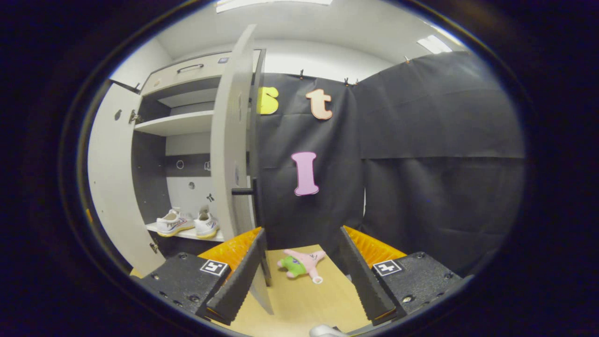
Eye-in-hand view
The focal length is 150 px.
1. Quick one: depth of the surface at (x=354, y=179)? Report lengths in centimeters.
approx. 105.9 cm
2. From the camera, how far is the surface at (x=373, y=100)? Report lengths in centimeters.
approx. 84.0 cm
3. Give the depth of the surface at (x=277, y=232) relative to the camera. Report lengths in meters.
approx. 0.985 m
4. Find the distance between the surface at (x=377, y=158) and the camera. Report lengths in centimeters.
approx. 89.3 cm
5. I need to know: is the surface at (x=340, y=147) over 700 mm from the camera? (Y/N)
Y
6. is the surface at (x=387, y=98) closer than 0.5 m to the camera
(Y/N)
N
